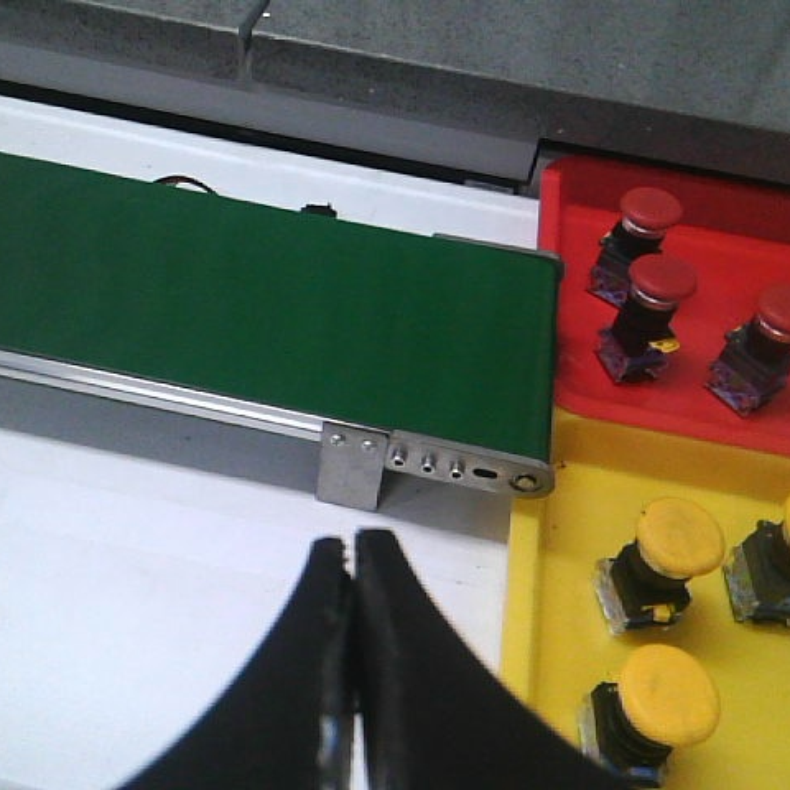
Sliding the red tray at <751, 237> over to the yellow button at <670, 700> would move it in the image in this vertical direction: down.
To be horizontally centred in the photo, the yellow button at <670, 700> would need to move left.
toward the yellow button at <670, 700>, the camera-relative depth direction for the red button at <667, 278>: closer
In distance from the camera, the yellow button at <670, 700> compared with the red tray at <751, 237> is closer.
